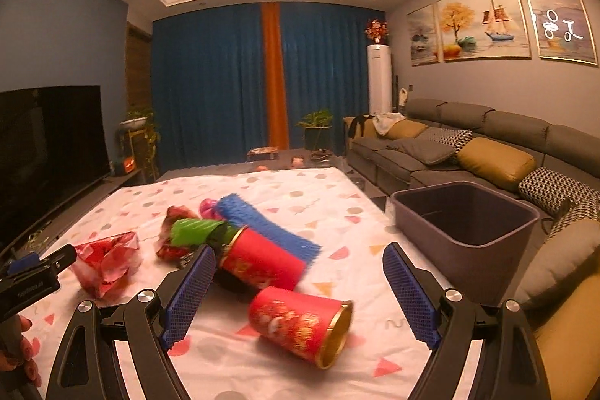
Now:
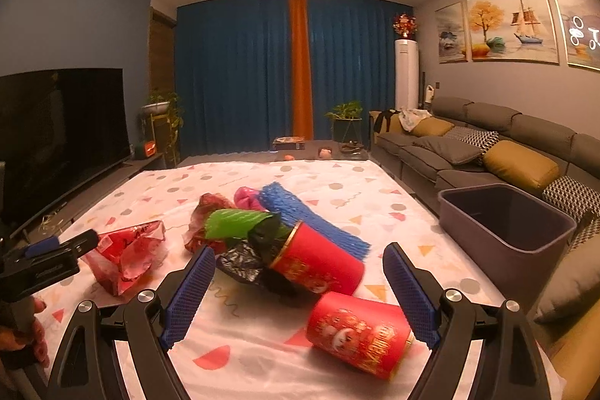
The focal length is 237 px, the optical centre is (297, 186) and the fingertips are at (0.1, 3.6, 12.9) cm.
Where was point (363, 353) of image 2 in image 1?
[292, 338]
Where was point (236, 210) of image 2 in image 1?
[195, 220]
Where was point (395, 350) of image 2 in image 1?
[317, 335]
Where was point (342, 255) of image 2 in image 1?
[283, 255]
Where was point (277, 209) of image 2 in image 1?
[232, 218]
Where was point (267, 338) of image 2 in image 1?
[222, 329]
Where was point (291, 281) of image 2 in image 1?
[240, 279]
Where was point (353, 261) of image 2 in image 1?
[296, 260]
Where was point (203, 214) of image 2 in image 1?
[170, 225]
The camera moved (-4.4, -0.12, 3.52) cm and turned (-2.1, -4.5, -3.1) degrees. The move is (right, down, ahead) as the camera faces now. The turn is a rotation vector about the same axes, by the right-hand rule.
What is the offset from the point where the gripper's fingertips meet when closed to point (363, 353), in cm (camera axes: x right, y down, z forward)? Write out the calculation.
Match in image 1: (292, 338)
Lens distortion: too large to triangulate
Depth: about 13.2 cm
Right of the camera: about 4.6 cm
Down from the camera: about 11.8 cm
From the fingertips = (right, down, depth) - fingertips = (4.6, 11.8, 13.2) - (0.1, 3.6, 12.9) = (4.5, 8.2, 0.3) cm
Is that point where the fingertips would close? no
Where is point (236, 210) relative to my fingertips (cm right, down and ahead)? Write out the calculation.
Match in image 1: (195, 220)
Lens distortion: too large to triangulate
Depth: about 26.7 cm
Right of the camera: about -7.1 cm
Down from the camera: about 2.8 cm
From the fingertips = (right, down, depth) - fingertips = (-7.1, 2.8, 26.7) - (0.1, 3.6, 12.9) = (-7.2, -0.8, 13.8) cm
Is that point where the fingertips would close? no
